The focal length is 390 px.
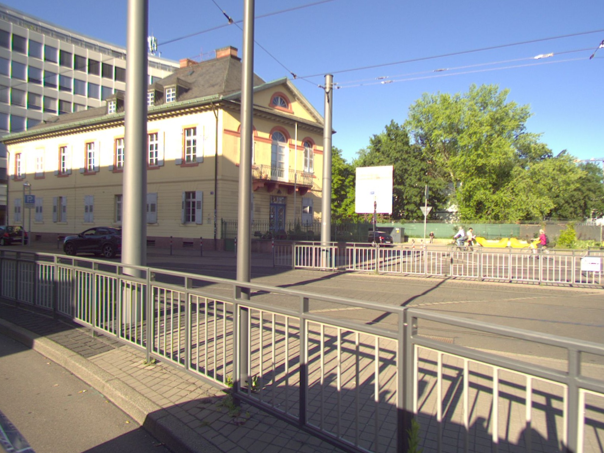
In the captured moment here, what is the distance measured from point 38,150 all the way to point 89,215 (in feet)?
30.6

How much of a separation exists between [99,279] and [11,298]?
10.7 ft

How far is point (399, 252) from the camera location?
1145 centimetres

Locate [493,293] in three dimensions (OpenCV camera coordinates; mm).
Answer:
(4511, 1540, 9112)

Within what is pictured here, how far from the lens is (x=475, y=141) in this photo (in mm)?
48497

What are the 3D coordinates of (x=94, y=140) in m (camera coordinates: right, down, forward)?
(-15.93, -6.43, 29.56)

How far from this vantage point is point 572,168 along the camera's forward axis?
163 feet

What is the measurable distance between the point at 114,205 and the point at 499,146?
44114mm

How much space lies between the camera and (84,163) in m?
30.1

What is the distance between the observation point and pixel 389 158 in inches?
2192

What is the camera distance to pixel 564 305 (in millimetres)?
7753

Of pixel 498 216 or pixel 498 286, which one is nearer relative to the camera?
pixel 498 286

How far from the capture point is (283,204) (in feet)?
90.6

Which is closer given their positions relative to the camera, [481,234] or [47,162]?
[47,162]

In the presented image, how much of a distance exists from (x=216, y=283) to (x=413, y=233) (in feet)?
133

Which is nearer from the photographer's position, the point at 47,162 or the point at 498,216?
the point at 47,162

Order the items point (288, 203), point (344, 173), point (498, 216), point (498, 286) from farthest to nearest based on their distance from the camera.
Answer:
point (344, 173) → point (498, 216) → point (288, 203) → point (498, 286)

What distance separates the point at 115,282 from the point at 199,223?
13984 mm

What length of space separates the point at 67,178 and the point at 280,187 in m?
18.1

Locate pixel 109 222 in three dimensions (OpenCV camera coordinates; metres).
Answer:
(-14.30, -0.29, 28.51)

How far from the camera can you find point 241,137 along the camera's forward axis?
3132mm

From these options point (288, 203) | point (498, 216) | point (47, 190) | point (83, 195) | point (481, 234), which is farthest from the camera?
point (498, 216)

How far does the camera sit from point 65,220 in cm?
3119
